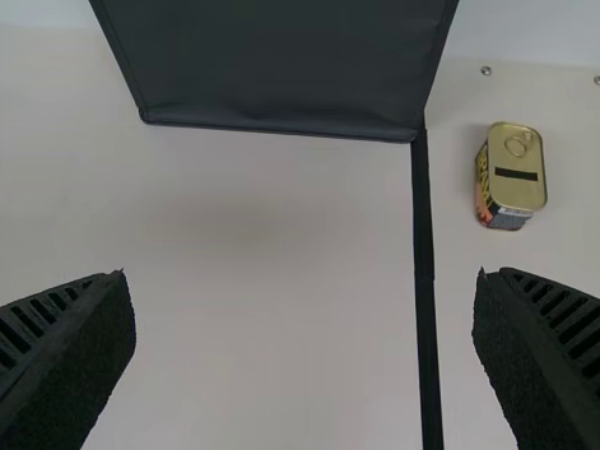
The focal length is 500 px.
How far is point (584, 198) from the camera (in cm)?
52.9
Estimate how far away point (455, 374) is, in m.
0.44
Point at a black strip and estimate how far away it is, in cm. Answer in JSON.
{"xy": [419, 151], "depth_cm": 54.0}
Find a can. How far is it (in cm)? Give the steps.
Location: (510, 170)
Edges: (511, 124), (511, 230)
Apparent size = 230 - 124 = 106 px
Physical size ≈ 10.8 cm
Depth = focal length × physical size / apparent size = 500 × 10.8 / 106 = 50.9 cm
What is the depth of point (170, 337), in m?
0.43
